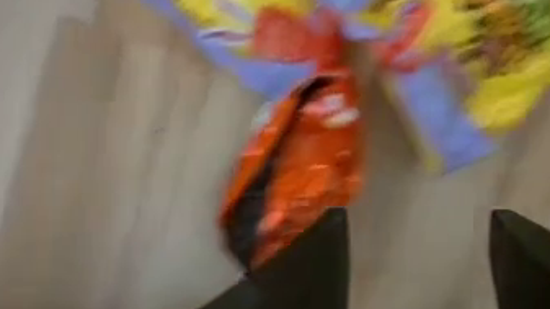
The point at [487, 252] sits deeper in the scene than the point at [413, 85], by 4.7 cm.
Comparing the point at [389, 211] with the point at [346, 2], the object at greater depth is the point at [389, 211].
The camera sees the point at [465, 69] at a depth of 14.9 cm.
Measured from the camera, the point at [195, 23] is 14.7 cm away.
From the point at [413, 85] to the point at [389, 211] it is 5.4 cm.
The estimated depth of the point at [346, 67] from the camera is 15.4 cm.
